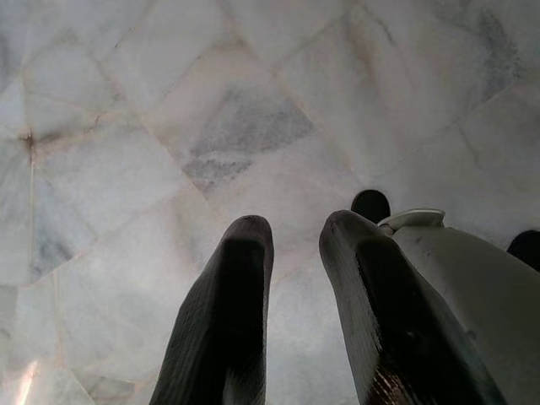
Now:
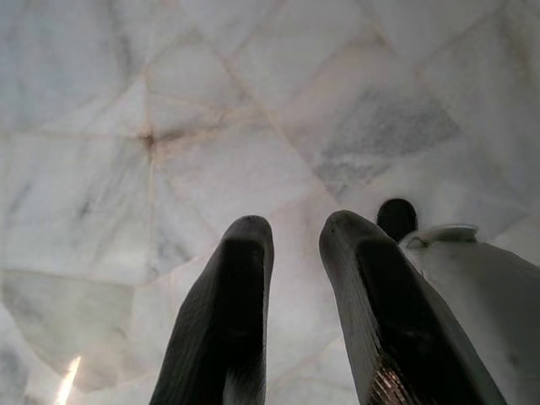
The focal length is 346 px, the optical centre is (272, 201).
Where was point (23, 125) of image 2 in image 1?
out of view
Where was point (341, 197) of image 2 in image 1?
[208, 194]
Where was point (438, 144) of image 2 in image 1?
[294, 141]
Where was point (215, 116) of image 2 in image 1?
[91, 117]
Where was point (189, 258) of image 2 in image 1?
[70, 256]
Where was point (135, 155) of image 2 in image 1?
[16, 156]
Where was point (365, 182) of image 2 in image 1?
[230, 178]
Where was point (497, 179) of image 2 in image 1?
[347, 172]
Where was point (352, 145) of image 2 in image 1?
[217, 143]
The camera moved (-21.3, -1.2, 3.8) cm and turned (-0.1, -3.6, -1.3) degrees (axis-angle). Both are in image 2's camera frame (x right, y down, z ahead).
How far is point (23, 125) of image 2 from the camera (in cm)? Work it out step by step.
Same point in image 1: out of view, so can't triangulate
Estimated depth: about 83.4 cm
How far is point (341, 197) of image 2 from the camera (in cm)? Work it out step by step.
Same point in image 1: (208, 194)
Lens distortion: small
With the camera's turn undone = (208, 194) rotated by (0.1, 3.6, 1.3) degrees = (230, 192)
Shift in x = 230 - 341 = -111 px
Pixels from centre = 230 - 272 = -42 px
Depth = (focal length * move right - pixels from centre * move ahead) / shift = (346 * (-21.3) - (-42) * 3.8) / (-111) = (-7369.8 - (-159.6)) / (-111) = -7210.2 / (-111) = 65.0 cm
